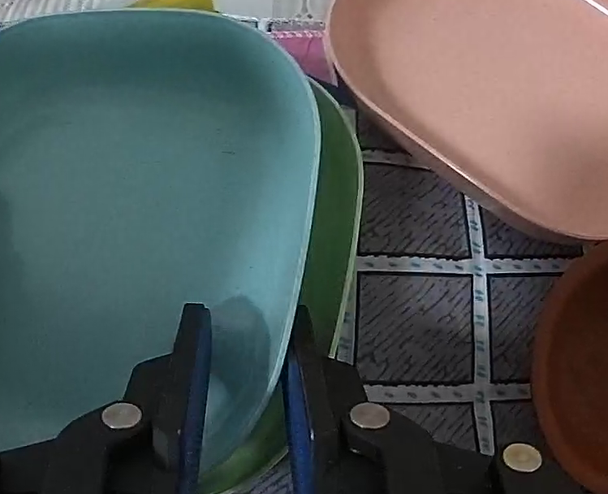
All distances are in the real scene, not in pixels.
Tell me how far it is between the spot at column 419, row 196 and the spot at column 527, row 393.
73 millimetres
What depth would a depth sensor at the camera report for the spot at column 20, row 436?
123 millimetres
How far is the spot at column 554, row 236 from me, looking through this camera?
132 millimetres
